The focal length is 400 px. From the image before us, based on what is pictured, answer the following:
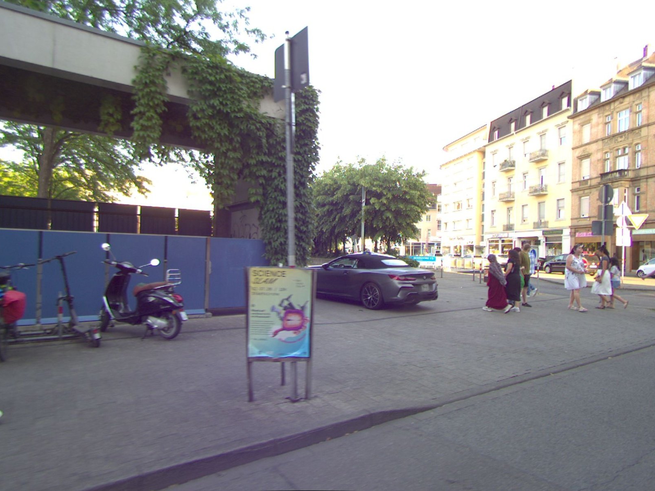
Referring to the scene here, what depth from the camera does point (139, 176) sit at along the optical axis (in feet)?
72.4

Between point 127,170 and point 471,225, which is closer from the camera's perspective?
point 127,170

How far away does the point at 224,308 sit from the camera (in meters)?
9.01

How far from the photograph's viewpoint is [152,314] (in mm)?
6044

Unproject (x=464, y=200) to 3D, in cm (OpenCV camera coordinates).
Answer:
(2194, -690, 6592)

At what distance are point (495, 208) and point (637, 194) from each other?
20.7 metres

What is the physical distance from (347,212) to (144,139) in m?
20.0

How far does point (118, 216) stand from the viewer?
1054 centimetres

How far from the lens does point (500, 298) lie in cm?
1072

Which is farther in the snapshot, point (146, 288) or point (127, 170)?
point (127, 170)

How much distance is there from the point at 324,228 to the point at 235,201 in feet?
65.6

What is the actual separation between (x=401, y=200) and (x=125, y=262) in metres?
19.4

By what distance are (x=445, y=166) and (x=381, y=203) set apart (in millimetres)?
52806

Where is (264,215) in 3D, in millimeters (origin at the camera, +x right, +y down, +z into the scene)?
(-1391, -624, 8770)

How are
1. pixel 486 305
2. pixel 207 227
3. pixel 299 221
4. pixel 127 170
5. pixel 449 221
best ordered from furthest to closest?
pixel 449 221 → pixel 127 170 → pixel 207 227 → pixel 486 305 → pixel 299 221

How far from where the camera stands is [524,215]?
52202 mm

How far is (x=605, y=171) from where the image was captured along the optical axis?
39.6 meters

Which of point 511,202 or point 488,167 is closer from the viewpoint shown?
point 511,202

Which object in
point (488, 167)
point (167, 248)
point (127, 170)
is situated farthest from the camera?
point (488, 167)

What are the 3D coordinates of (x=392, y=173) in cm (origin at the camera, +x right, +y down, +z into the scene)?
(384, -414, 2426)

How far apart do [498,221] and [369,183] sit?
1518 inches

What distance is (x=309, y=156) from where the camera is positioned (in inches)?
357

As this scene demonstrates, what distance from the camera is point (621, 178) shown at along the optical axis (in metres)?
38.3
